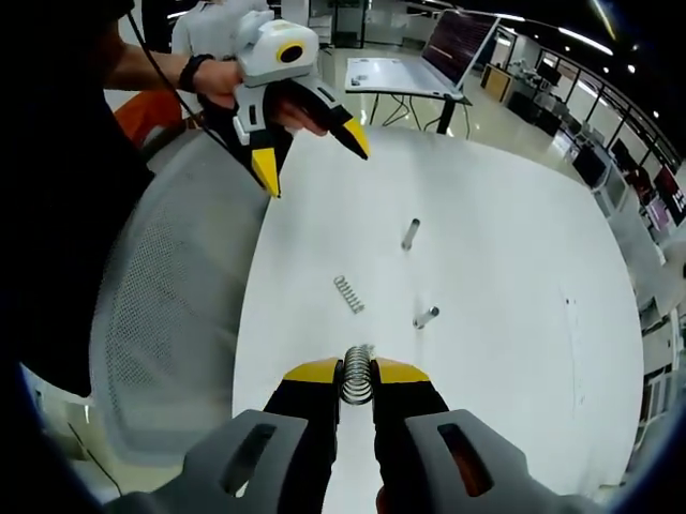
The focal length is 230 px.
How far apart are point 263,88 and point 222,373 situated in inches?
14.49

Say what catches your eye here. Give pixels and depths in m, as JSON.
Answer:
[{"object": "held spring", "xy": [356, 375], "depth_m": 0.103}]

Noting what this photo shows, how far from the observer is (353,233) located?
0.343 meters

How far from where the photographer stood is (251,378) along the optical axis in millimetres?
236

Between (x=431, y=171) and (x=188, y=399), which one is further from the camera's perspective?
(x=431, y=171)

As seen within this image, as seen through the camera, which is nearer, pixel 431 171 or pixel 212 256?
pixel 212 256

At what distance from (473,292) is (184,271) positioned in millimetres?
413

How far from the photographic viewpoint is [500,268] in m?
0.325

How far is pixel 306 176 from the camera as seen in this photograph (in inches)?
15.98

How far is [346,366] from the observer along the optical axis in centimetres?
11.0

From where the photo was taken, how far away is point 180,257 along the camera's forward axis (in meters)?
0.241

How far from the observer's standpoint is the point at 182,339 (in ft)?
0.768

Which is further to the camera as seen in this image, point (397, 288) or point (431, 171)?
point (431, 171)

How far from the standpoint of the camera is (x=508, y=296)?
30.1 centimetres

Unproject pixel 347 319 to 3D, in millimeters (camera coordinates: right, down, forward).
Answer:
(-5, 73, 280)

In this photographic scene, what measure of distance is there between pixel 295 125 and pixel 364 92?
0.265 m

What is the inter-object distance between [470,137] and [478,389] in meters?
2.552

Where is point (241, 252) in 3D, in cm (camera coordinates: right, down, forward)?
(-17.5, -1.6, 33.1)
